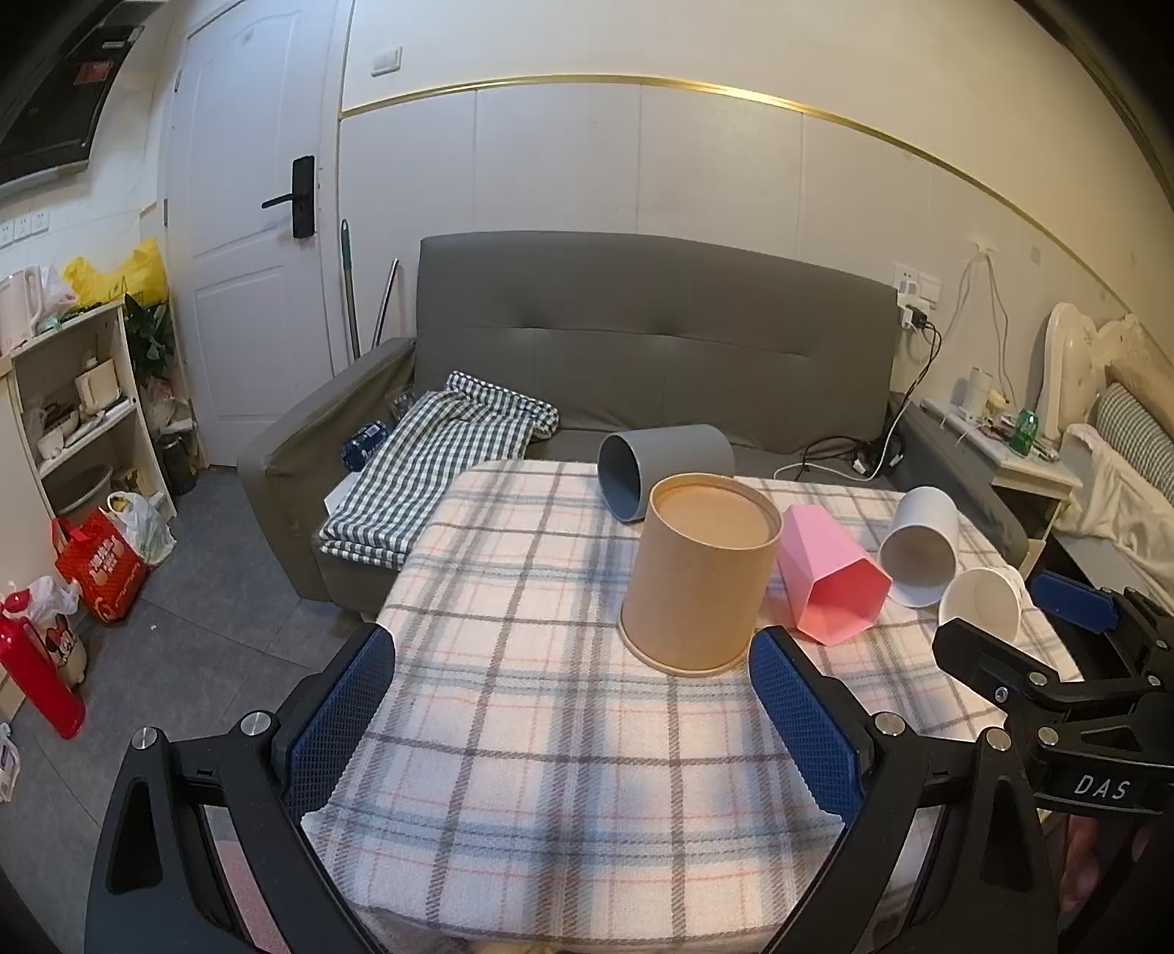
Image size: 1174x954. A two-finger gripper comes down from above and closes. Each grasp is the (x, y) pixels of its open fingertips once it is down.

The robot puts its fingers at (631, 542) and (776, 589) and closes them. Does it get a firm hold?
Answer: Yes

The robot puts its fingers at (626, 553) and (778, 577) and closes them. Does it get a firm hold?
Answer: Yes

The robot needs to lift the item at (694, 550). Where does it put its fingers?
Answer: [[628, 545], [779, 586]]

